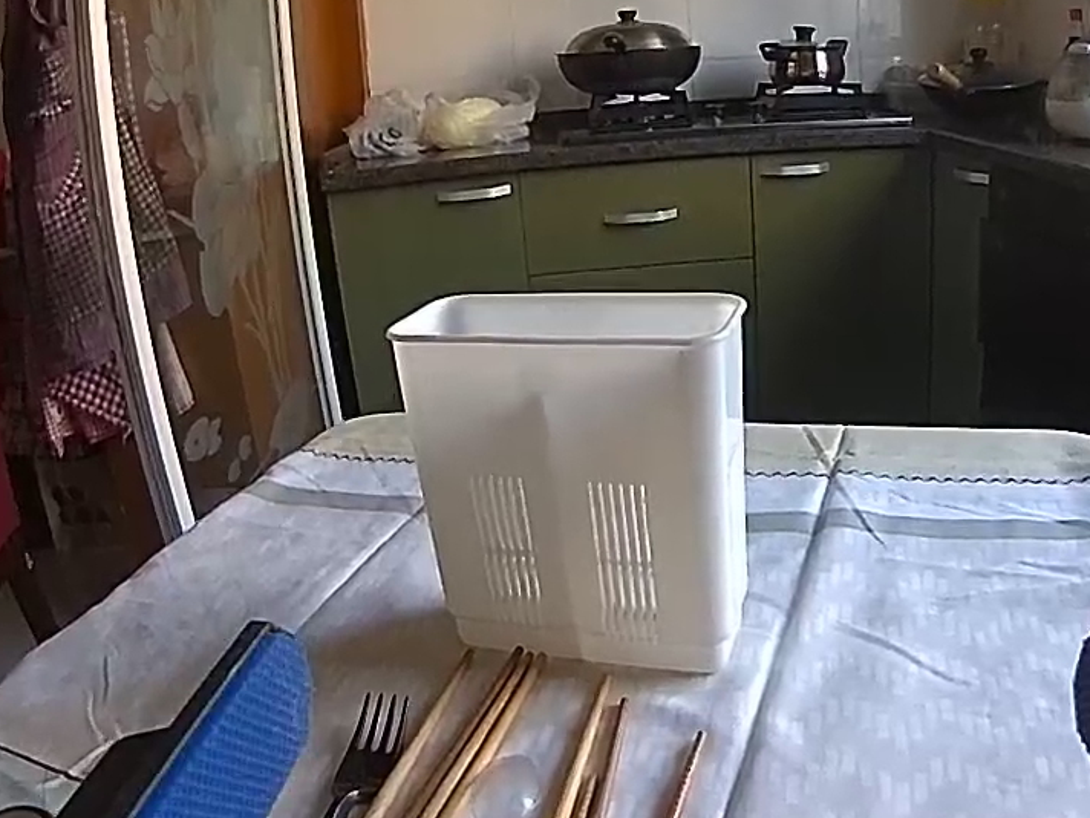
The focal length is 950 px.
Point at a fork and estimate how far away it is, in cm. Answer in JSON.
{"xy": [378, 737], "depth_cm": 36.3}
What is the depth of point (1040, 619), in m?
0.415
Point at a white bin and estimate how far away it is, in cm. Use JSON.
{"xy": [582, 460], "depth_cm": 37.0}
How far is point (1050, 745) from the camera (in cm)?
33.3
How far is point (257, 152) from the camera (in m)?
1.482
